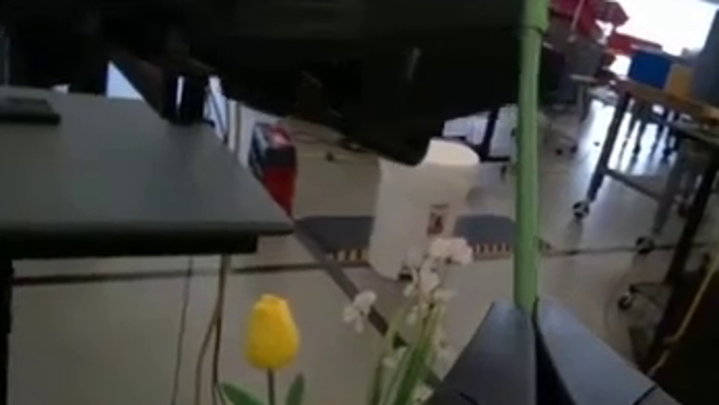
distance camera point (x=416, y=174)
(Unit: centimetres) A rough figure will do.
291 centimetres

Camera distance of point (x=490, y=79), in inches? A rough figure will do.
8 inches

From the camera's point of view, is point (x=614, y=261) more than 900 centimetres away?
no

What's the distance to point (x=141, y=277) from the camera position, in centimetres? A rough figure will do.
269 centimetres

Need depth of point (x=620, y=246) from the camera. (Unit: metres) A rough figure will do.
4.06 metres

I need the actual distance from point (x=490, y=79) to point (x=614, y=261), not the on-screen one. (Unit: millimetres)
3929 millimetres

